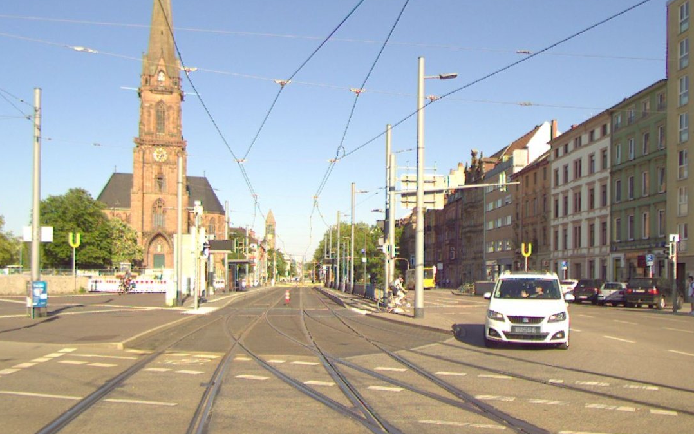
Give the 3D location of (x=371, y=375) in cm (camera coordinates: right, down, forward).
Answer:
(37, 232, 952)

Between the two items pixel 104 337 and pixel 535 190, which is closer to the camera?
pixel 104 337

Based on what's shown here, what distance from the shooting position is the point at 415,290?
2258cm

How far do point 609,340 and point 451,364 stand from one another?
5727 mm

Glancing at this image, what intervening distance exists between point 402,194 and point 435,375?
2096 centimetres

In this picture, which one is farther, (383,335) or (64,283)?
(64,283)

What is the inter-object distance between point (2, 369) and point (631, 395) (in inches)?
369

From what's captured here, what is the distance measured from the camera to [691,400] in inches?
302

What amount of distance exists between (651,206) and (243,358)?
162 ft

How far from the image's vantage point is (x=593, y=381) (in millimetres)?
9060

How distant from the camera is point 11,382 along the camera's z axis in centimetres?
879

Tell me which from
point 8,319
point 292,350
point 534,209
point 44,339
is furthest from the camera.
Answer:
point 534,209

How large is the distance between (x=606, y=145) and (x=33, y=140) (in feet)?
171

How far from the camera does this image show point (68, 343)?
13.3 metres

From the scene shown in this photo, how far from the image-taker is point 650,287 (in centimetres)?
3442

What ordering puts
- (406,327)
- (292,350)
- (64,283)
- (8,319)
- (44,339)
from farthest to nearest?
(64,283) → (8,319) → (406,327) → (44,339) → (292,350)

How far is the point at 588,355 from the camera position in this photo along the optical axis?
1210 cm

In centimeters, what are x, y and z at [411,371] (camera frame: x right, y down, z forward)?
(102, 239, 1001)

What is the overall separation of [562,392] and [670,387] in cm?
172

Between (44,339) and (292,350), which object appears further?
(44,339)

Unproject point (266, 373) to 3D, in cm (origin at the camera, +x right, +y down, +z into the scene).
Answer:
(-124, 234, 970)

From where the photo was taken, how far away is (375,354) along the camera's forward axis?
1204 cm

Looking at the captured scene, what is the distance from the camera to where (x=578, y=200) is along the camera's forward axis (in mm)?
65710
